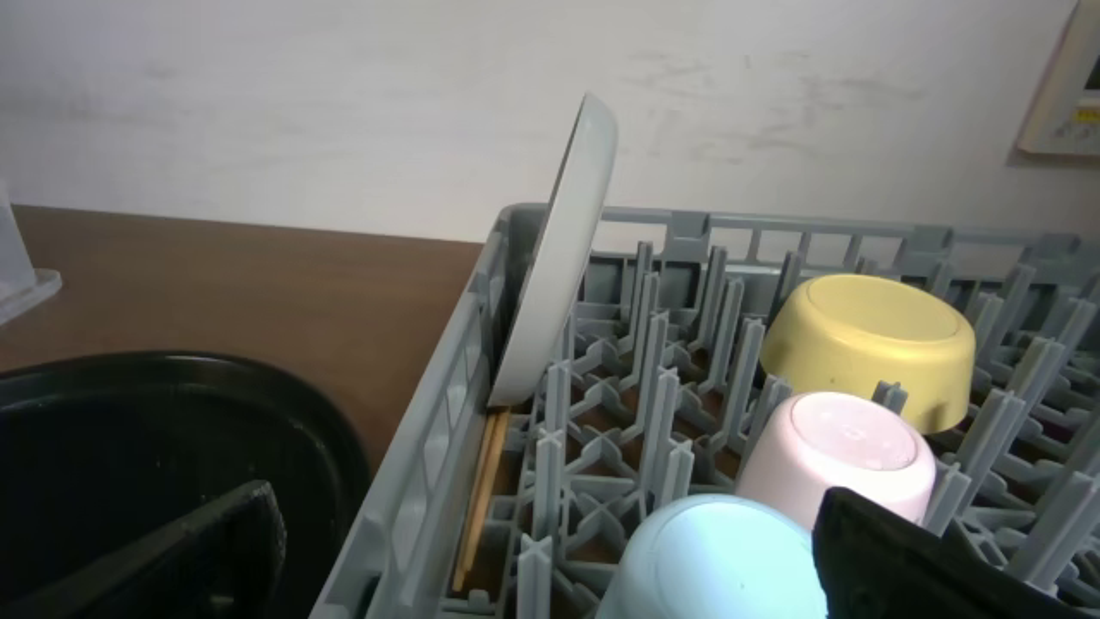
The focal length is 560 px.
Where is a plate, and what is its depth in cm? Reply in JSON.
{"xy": [559, 243], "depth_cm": 25.3}
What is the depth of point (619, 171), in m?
0.61
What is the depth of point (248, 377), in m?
0.39
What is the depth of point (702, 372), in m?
0.41
